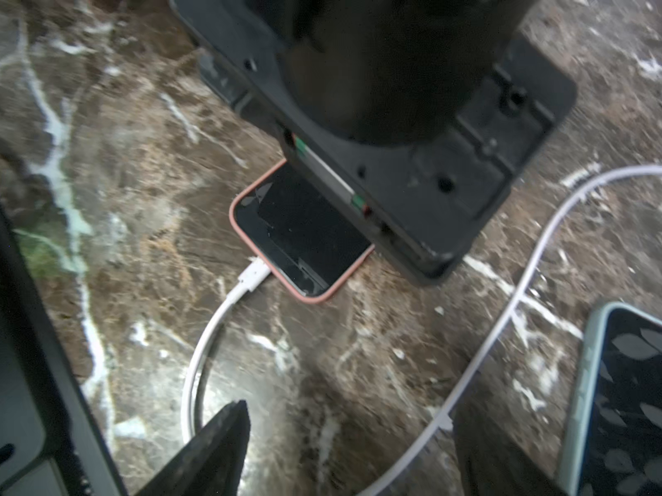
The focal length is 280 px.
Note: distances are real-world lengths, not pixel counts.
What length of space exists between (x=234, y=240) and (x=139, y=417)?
9.2cm

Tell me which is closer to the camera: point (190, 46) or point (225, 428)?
point (225, 428)

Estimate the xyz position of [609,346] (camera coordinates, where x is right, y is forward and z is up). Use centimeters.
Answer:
(15.0, 13.9, -5.0)

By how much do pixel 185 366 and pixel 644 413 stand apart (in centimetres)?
23.6

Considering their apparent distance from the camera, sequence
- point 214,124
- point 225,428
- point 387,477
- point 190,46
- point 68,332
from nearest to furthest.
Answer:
point 225,428
point 387,477
point 68,332
point 214,124
point 190,46

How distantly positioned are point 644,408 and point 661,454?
1.9cm

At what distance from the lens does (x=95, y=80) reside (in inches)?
7.99

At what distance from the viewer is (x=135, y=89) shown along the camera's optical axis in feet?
0.659

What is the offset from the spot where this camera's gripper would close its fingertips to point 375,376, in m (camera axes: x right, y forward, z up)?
(0.017, 0.050, -0.010)

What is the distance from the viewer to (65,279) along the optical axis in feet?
0.518

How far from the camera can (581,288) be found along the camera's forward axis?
0.527 ft

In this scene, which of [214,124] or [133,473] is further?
[214,124]

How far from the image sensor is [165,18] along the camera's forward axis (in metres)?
0.225

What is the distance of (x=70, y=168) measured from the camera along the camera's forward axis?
0.180 m

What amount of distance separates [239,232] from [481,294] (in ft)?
0.474

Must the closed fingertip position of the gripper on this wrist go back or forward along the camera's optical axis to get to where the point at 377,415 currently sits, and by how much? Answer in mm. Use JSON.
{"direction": "forward", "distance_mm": 44}

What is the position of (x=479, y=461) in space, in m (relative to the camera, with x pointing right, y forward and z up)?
(0.041, 0.073, -0.055)

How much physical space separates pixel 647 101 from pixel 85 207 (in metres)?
0.409

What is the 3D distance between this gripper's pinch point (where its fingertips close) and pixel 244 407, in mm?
36

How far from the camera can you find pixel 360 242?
159mm

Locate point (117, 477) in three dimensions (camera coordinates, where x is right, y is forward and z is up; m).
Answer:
(-0.096, 0.129, -0.097)

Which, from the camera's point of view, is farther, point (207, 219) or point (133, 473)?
point (207, 219)

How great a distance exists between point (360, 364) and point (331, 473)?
4.7cm

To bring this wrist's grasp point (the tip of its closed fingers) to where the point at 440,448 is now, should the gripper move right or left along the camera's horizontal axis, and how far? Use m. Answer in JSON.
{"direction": "right", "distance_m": 0.048}

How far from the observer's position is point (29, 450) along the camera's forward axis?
4.93 inches

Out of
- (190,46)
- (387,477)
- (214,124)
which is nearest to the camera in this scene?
(387,477)

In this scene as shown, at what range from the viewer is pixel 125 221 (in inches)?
6.67
